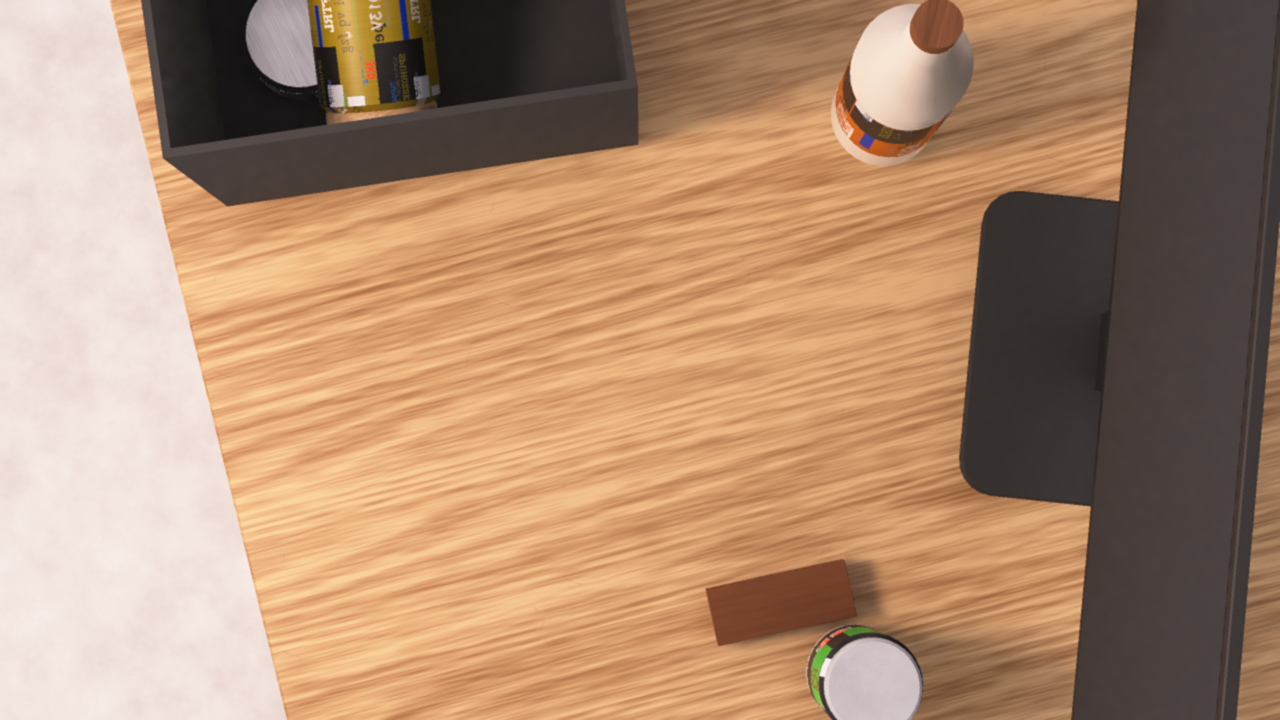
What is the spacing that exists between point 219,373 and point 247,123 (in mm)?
182

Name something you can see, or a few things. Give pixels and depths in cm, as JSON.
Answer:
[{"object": "jar", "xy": [373, 57], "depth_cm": 151.5}, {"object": "block", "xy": [781, 602], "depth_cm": 158.0}]

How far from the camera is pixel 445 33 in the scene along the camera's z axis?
162.8 cm

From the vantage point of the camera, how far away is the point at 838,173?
1624 mm

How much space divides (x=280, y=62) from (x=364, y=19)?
10.9 centimetres

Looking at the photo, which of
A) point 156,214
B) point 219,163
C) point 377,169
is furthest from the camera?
point 156,214

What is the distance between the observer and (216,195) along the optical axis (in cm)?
156.8

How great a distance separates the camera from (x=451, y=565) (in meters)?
1.605

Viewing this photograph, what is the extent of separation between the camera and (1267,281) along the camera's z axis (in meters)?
1.153

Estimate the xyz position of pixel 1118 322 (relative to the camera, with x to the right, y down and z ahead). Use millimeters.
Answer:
(318, -25, 1495)

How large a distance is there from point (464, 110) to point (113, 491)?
1.146 m

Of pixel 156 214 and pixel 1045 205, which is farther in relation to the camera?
pixel 156 214

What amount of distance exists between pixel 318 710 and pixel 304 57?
0.463 m

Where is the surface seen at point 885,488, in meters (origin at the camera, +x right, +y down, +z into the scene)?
(0.176, 0.092, 1.609)

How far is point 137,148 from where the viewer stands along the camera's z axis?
2439mm

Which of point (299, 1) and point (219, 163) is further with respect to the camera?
point (299, 1)

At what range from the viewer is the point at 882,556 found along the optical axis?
1.605m

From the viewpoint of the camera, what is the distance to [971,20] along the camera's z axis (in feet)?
5.354
